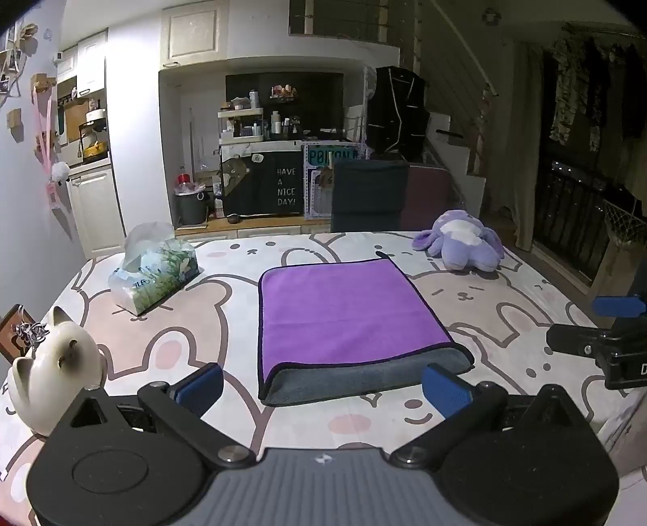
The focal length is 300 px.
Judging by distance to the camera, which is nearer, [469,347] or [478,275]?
[469,347]

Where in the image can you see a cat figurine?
(53,380)

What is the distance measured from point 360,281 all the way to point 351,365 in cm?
22.3

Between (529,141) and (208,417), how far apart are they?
3.29 metres

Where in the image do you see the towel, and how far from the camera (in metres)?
(348, 320), 0.478 metres

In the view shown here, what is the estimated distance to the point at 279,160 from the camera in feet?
6.63

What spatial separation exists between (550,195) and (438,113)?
1.45 metres

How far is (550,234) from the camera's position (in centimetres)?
234.2

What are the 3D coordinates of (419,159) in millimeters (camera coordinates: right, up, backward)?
(741, 1030, -2046)

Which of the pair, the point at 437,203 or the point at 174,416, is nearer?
the point at 174,416

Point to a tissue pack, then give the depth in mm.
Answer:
(156, 274), 479 mm

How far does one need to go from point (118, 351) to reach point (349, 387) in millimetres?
358

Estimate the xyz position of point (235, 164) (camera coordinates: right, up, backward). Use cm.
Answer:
(-62.9, 95.3, -199.3)

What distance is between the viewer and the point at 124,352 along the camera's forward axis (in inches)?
15.51

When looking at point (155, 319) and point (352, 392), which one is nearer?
point (352, 392)

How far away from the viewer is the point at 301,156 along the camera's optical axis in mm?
2018

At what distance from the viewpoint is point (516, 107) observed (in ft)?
6.95

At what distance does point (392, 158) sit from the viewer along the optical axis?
2006 millimetres

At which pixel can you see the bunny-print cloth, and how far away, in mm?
[194, 336], 437 mm

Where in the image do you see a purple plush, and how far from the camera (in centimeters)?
(461,242), 61.6 centimeters

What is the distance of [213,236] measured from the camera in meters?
2.15

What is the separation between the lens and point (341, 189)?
1.28 m
